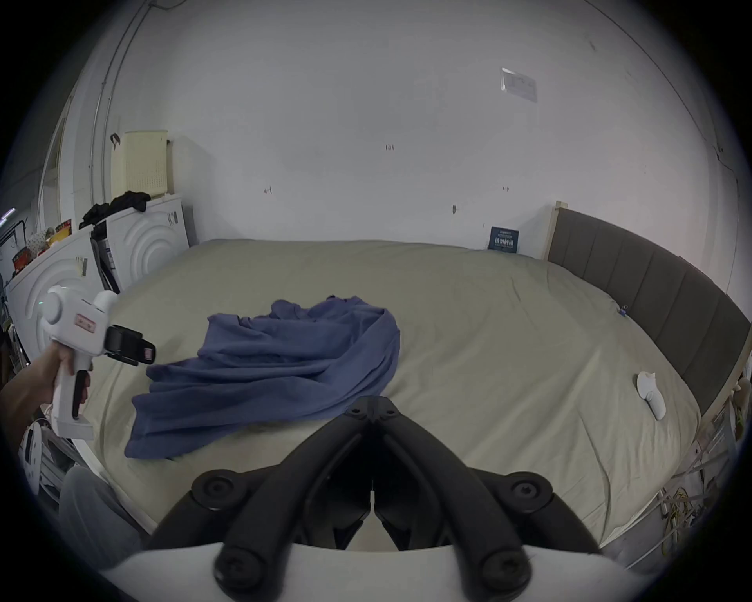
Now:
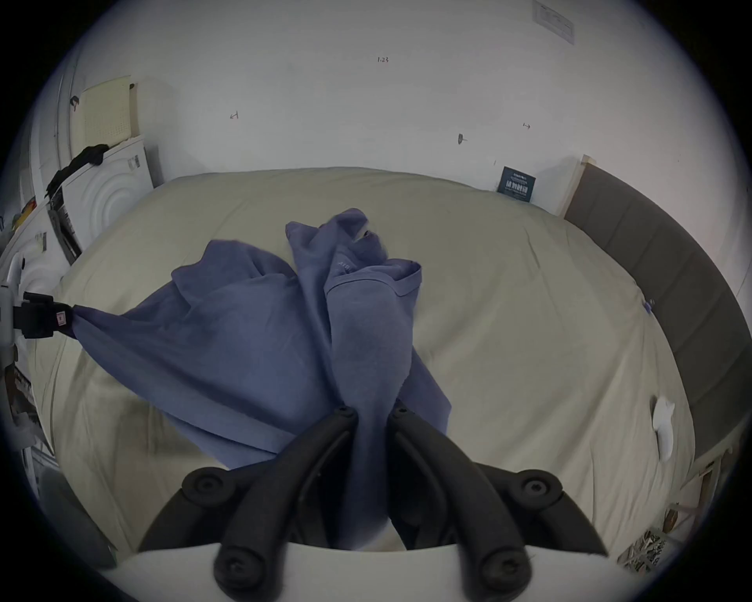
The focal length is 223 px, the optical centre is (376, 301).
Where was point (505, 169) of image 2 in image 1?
[493, 229]
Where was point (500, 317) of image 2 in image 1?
[492, 334]
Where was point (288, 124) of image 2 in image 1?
[315, 201]
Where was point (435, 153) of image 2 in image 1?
[435, 223]
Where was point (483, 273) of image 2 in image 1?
[478, 310]
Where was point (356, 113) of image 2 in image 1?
[371, 194]
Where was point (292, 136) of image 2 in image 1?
[319, 212]
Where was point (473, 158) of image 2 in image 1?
[466, 224]
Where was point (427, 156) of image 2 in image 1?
[429, 227]
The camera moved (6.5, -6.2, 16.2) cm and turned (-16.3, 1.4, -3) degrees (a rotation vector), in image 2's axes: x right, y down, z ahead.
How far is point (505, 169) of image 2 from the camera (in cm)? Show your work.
In image 1: (493, 229)
Lens distortion: too large to triangulate
Depth by eye ≈ 74.3 cm
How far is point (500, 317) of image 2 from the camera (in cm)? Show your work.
In image 1: (492, 334)
Lens distortion: too large to triangulate
Depth by eye ≈ 27.1 cm
